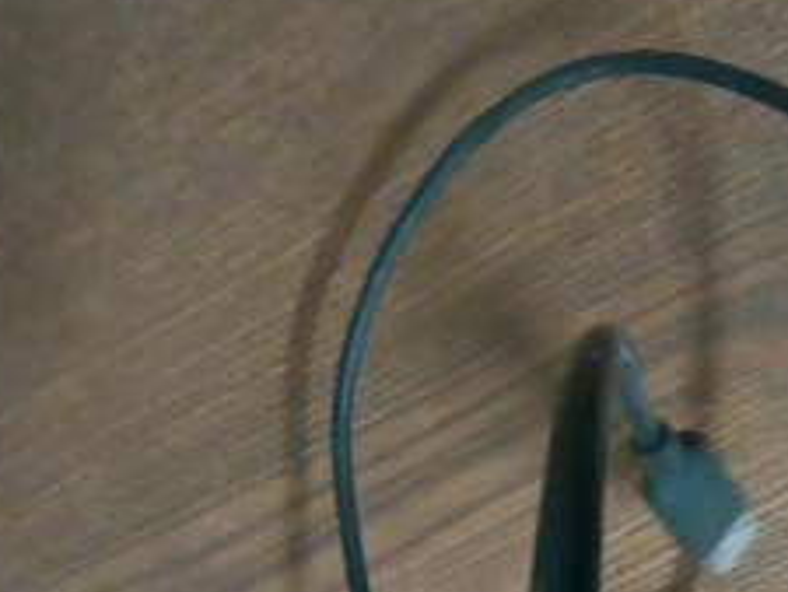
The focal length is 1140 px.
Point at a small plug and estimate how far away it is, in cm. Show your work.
Pixel: (691, 492)
Opposite edges: (657, 442), (737, 557)
Size in pixels = √((737 - 657)² + (557 - 442)²) = 140 px
Real size ≈ 3.0 cm
Distance = focal length · real size / size in pixels = 1140 · 3.0 / 140 = 24.4 cm
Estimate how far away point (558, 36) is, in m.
0.228
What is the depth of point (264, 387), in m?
0.246
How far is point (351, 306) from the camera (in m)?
0.241
